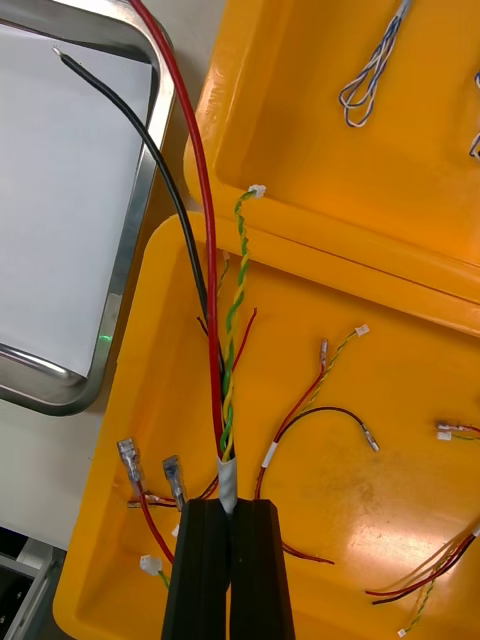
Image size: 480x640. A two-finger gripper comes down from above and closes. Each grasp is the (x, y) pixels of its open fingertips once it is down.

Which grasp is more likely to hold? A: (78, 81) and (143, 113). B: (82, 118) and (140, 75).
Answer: B

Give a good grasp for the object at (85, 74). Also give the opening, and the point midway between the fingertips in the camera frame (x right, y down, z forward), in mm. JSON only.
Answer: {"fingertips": [[89, 107], [113, 66]], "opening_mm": 28, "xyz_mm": [-80, -142, 239]}

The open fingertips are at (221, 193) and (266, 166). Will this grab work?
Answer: No

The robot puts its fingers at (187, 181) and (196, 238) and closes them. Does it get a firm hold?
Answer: No

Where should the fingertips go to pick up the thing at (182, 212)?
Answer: [[158, 201], [200, 175]]

